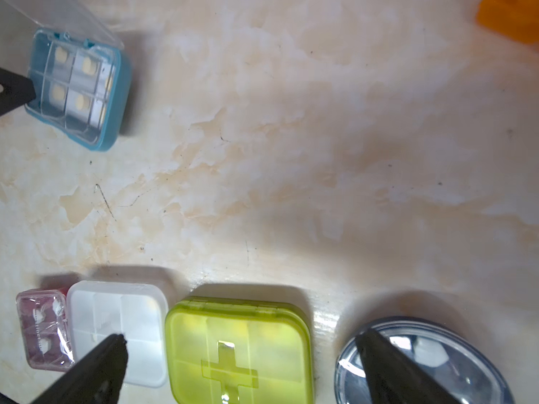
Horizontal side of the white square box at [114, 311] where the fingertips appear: right
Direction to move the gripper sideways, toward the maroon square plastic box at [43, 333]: left.
